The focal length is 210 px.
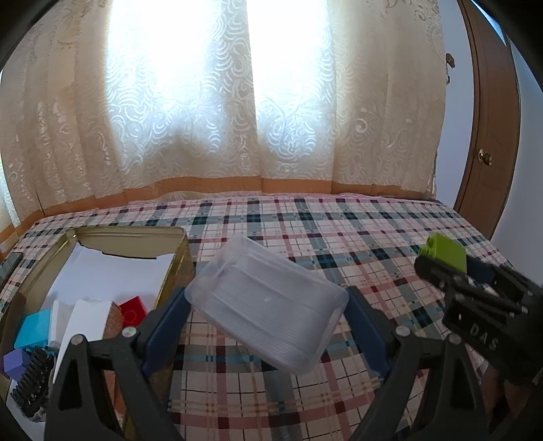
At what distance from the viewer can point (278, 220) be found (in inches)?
12.64

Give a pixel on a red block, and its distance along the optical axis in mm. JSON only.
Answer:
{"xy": [134, 307], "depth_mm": 140}

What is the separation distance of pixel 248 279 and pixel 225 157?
0.967 ft

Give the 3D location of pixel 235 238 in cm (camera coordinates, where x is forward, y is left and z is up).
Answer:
(12.4, 1.8, -0.4)

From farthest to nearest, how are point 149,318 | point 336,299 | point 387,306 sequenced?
point 387,306, point 336,299, point 149,318

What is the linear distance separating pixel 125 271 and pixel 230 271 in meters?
0.17

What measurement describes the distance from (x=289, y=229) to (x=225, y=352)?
19.9 centimetres

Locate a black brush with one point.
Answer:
[32,387]

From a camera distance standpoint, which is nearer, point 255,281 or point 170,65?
point 255,281

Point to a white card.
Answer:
(83,321)

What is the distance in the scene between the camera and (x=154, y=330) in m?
0.07

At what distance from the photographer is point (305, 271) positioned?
0.368 feet

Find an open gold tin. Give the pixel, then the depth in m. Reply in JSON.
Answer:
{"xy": [135, 233], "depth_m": 0.207}

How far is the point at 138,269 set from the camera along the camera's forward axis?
8.17 inches

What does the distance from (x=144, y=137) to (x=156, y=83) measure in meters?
0.11

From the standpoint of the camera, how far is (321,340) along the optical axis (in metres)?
0.09

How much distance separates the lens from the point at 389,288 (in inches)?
7.96

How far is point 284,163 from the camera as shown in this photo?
37.0cm

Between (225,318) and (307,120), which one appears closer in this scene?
(225,318)

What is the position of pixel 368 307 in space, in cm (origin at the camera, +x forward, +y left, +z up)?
(8.5, -4.9, -3.6)

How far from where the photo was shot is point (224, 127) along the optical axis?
1.021ft

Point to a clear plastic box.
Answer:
(267, 307)

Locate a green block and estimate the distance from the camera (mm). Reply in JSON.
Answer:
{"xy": [443, 253], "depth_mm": 121}
